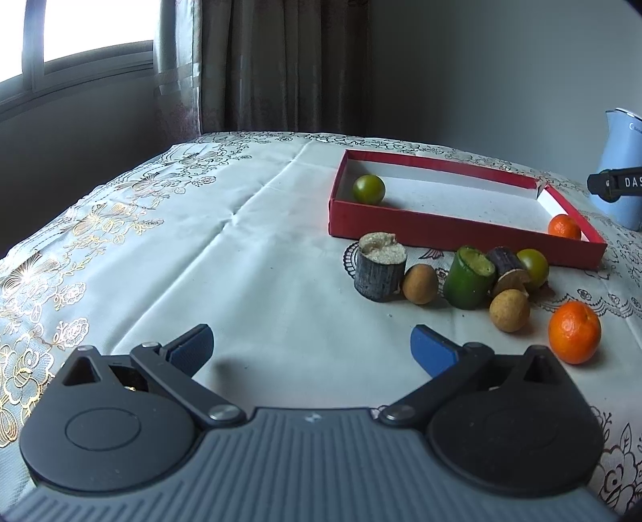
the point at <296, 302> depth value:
19 centimetres
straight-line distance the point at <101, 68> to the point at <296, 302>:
82 centimetres
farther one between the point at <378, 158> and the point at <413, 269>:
the point at <378, 158>
